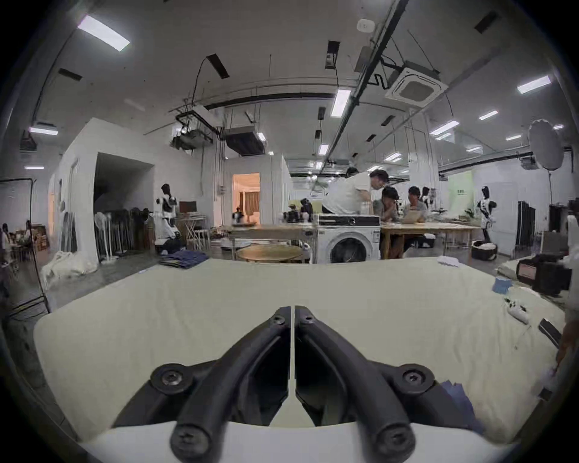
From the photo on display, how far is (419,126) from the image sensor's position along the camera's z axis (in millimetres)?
4640

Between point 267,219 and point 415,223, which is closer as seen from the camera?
point 415,223

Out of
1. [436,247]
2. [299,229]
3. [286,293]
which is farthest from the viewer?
[436,247]

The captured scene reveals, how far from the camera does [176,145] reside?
14.689 feet

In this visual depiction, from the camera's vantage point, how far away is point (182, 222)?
393.5 cm

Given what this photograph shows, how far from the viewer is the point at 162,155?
3759 millimetres

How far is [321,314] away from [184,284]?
1.875ft

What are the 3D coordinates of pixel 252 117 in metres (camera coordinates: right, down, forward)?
(-1.586, -4.882, 6.151)

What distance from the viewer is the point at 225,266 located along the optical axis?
923 mm

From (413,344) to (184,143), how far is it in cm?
658.8

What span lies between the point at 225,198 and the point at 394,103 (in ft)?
24.896

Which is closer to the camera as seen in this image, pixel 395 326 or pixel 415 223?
pixel 395 326

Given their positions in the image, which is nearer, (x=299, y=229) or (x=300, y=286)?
(x=300, y=286)

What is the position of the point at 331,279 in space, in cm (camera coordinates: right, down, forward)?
(18.9, 21.4, 74.0)

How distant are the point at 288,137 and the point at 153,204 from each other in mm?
6780

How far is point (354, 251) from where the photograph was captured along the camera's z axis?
4.916ft

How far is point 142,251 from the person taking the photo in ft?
10.664

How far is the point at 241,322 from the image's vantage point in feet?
1.379

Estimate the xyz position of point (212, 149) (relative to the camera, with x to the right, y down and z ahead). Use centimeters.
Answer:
(-277.8, -298.6, 536.3)

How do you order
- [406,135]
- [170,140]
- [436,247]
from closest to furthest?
[436,247], [170,140], [406,135]

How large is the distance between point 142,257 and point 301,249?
341.3 centimetres

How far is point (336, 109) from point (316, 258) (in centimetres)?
380.1

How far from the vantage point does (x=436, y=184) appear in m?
4.811
